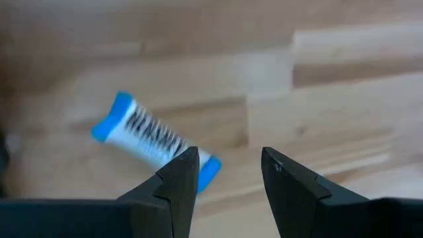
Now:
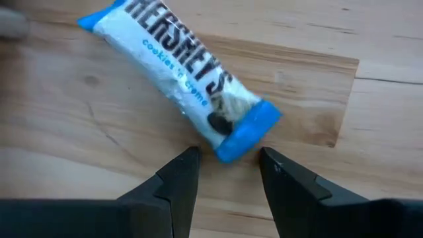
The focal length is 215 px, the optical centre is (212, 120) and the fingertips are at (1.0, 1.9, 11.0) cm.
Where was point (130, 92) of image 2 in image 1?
[115, 161]
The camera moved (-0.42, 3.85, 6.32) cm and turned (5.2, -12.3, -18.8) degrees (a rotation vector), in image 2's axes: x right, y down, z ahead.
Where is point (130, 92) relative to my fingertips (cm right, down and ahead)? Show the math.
Same point in image 1: (115, 161)
Lens distortion: small
With the camera's turn undone = (115, 161) rotated by (-5.2, 12.3, 18.8) degrees = (154, 153)
Disparity in y = 153 - 92 = 61 px
Pixels from centre = 153 - 120 = 33 px
Depth = (focal length × move down - pixels from centre × move ahead) / disparity = (215 × 3.85 - 33 × 6.32) / 61 = (827.75 - 208.56) / 61 = 619.19 / 61 = 10.2 cm
Right of the camera = (x - centre x) × depth / focal length = (130 - 212) × 10.2 / 215 = -3.9 cm
Down from the camera = (y - centre y) × depth / focal length = (92 - 120) × 10.2 / 215 = -1.3 cm
Offset = (right, down, depth) - fingertips = (-3.9, -1.3, 10.2) - (1.0, 1.9, 11.0) = (-4.9, -3.2, -0.8) cm
Between the fingers? no
